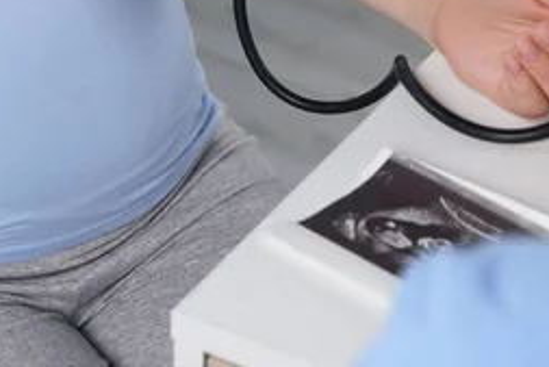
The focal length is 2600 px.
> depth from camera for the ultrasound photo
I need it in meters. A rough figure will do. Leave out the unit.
1.6
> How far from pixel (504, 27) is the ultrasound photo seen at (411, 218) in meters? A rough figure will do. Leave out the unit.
0.2
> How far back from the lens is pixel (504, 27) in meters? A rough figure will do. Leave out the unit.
1.8
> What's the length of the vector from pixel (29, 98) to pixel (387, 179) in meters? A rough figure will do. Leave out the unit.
0.3
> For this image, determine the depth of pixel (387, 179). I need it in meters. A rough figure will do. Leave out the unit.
1.7
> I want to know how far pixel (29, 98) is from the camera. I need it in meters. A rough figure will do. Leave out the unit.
1.8
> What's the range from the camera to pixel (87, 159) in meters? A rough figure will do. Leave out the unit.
1.9
